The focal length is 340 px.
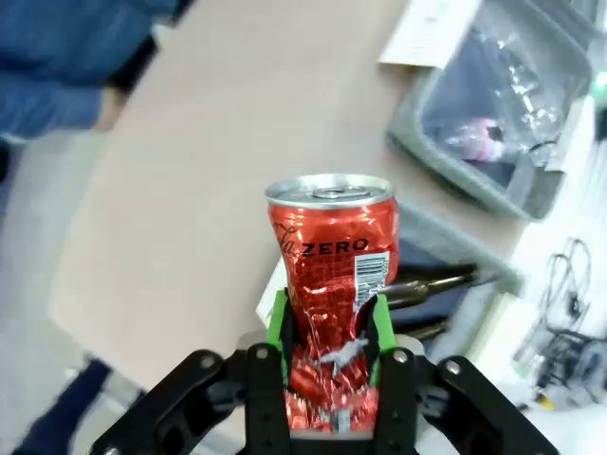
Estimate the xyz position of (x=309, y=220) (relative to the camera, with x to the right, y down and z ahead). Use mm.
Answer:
(5, -5, 118)

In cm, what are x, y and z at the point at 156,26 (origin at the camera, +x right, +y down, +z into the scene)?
(-20.0, -29.9, 40.2)

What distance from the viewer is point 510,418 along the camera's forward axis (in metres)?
0.074

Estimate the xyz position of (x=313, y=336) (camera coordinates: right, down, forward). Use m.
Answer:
(0.007, 0.040, 0.131)

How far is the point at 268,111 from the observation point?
0.429 m

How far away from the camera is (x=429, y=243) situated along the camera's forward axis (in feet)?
1.263

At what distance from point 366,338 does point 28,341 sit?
160.9cm

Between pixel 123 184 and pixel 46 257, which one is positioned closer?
pixel 123 184

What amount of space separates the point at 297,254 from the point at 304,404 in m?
0.065

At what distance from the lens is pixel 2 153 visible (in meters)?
1.047

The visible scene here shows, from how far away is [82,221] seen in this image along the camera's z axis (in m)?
0.399

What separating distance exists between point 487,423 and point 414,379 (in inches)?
1.06

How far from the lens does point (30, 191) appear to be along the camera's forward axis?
1.088 m

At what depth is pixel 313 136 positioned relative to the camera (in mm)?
431

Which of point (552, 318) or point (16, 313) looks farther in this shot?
point (16, 313)

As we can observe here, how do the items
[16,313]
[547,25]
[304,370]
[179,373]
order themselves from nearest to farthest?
[179,373] < [304,370] < [547,25] < [16,313]

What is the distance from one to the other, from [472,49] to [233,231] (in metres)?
0.406

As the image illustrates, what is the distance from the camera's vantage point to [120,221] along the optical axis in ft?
1.339

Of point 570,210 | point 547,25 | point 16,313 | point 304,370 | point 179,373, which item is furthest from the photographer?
point 16,313

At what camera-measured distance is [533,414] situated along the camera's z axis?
1.897 ft

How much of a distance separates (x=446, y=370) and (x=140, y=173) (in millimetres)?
416

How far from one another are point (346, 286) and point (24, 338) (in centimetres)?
162.8

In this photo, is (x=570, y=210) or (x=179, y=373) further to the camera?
(x=570, y=210)
